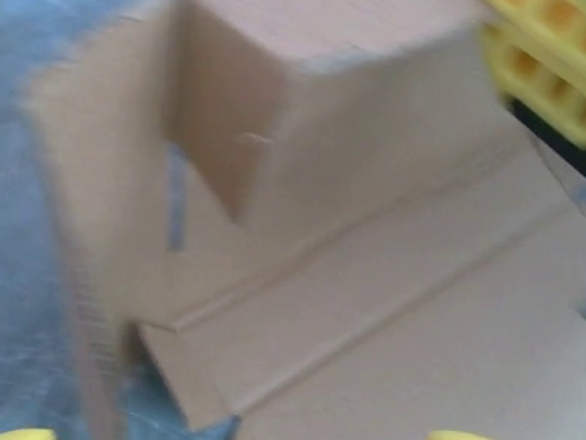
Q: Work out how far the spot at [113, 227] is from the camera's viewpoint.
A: The estimated depth of the spot at [113, 227] from the camera is 7 in.
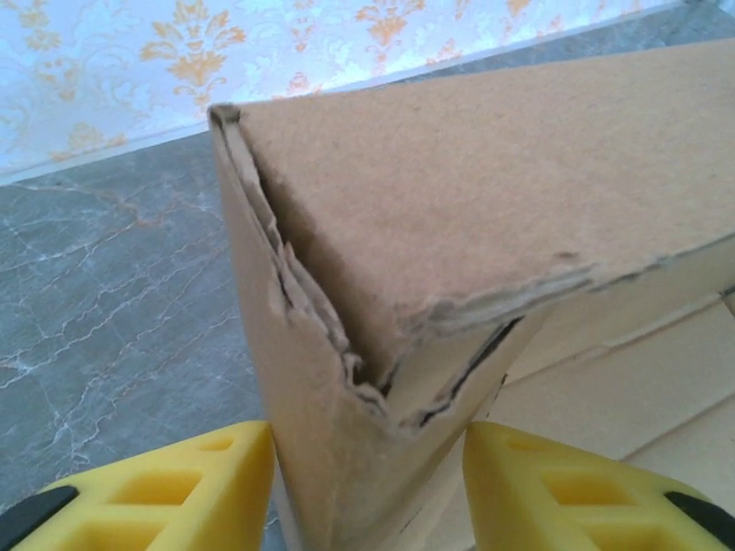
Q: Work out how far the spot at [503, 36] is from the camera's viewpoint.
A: The estimated depth of the spot at [503, 36] from the camera is 16 in.
